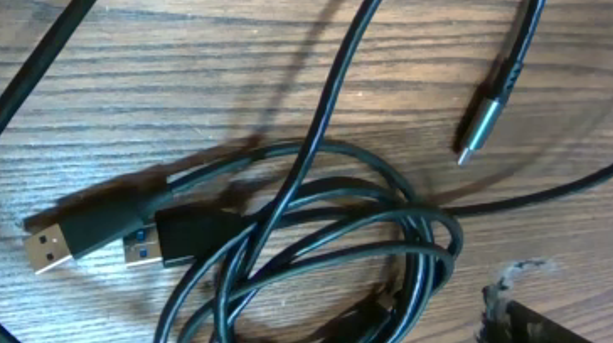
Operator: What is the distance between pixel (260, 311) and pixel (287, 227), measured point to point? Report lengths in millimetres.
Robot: Around 41 mm.
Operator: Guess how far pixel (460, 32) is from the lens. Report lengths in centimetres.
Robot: I'd estimate 20.0 cm.
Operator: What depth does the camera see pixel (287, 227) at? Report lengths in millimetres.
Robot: Its depth is about 210 mm.
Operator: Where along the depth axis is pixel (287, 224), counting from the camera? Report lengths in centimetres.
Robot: Pixel (287, 224) sits about 19.8 cm away.
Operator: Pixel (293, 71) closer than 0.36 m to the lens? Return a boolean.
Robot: true
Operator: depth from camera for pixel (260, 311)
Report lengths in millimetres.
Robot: It's roughly 227 mm from the lens.
